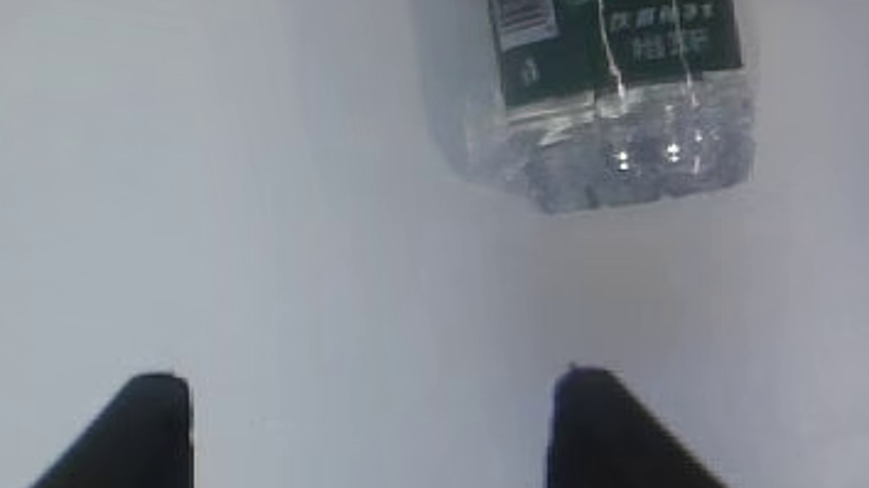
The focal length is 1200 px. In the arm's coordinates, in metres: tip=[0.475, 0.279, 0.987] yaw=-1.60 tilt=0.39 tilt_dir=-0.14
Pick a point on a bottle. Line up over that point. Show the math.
Bottle: at (624, 89)
Spot straight below the gripper: (323, 270)
Offset right in the image ~ 0.068 m
Offset up in the image ~ 0.048 m
Image right, in the arm's axes = (cos(yaw), sin(yaw)) = (cos(-1.60), sin(-1.60)) = (-0.029, -1.000)
Image up, in the arm's axes = (-sin(yaw), cos(yaw)) = (1.000, -0.029)
Move = offset right * image right + offset up * image up = 0.068 * (-0.029, -1.000) + 0.048 * (1.000, -0.029) = (0.046, -0.069) m
Goal = tip + move = (0.475, 0.279) + (0.046, -0.069) = (0.521, 0.210) m
Length of the move = sqrt(0.046**2 + (-0.069)**2) = 0.083 m
Lined up before the move (within 0.02 m)? 0.083 >= 0.02, so no
